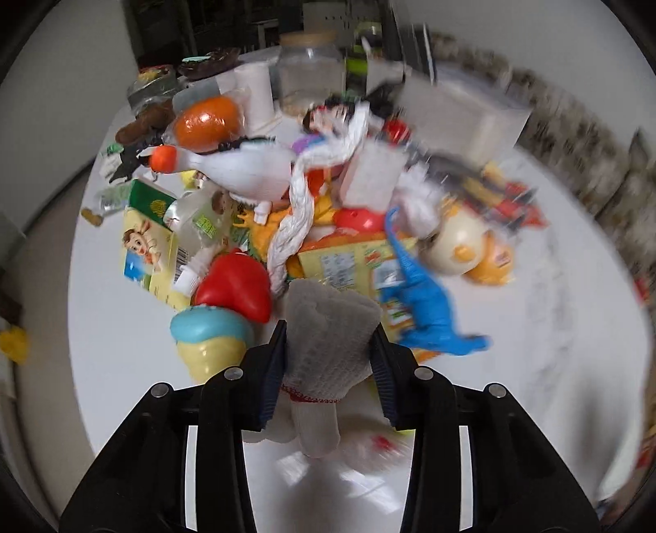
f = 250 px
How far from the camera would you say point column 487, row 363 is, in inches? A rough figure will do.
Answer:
Roughly 7 in.
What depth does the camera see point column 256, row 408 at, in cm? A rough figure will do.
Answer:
Somewhere near 6 cm.
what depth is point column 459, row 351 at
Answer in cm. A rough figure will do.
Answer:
16 cm, roughly.
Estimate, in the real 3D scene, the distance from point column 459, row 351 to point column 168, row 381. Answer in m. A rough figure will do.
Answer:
Close to 0.23 m.
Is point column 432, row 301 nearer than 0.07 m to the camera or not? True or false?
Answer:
False
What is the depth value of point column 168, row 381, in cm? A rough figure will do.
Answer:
16 cm, roughly.
